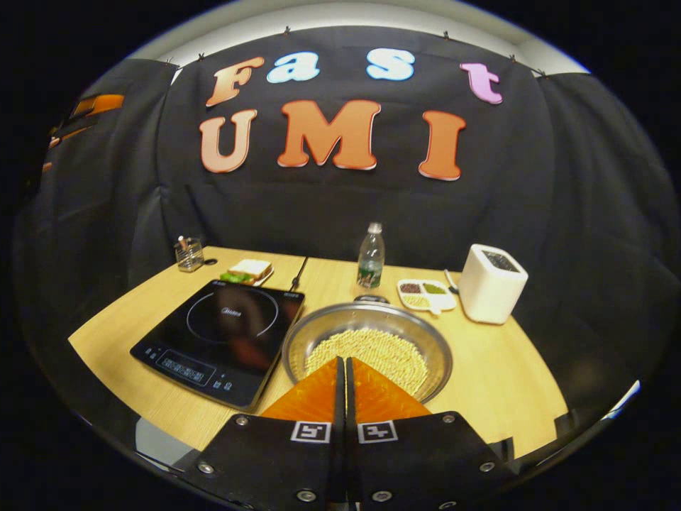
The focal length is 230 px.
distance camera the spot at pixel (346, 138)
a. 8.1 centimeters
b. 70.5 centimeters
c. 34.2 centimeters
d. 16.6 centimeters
b
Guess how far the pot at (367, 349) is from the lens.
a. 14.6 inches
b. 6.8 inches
a
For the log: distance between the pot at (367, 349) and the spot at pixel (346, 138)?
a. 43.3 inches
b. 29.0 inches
b
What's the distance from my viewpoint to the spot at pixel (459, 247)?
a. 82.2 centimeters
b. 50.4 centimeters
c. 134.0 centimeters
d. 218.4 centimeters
a
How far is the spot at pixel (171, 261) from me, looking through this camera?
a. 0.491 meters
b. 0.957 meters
b
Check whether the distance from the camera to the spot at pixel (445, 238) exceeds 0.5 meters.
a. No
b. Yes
b
